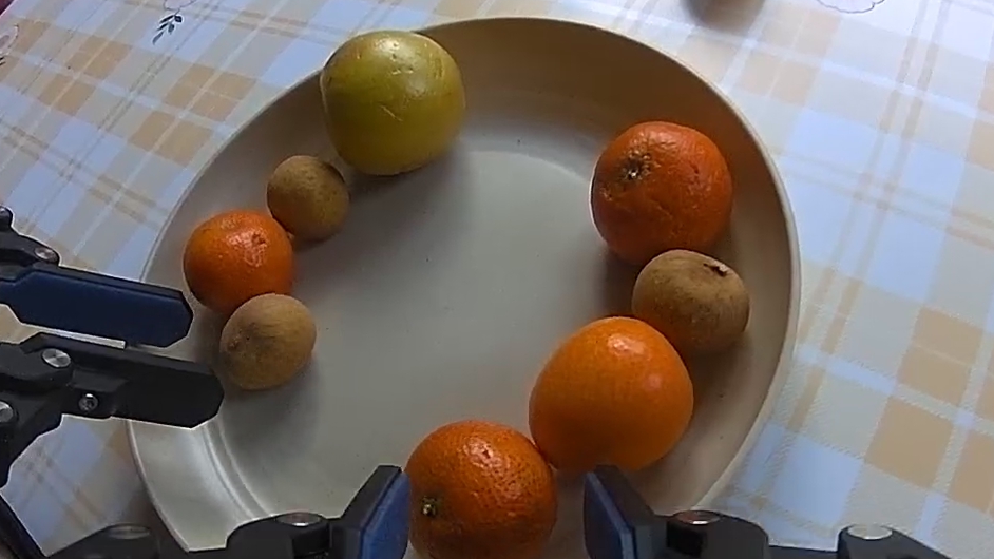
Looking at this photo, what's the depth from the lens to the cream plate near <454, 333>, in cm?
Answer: Maybe 22.7 cm.
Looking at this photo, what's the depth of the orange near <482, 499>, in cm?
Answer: Maybe 14.3 cm.
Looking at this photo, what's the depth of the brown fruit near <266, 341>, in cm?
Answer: Maybe 21.7 cm.
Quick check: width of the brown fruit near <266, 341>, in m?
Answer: Best guess: 0.028 m.
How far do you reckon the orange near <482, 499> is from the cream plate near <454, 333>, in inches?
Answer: They're about 3.5 in apart.
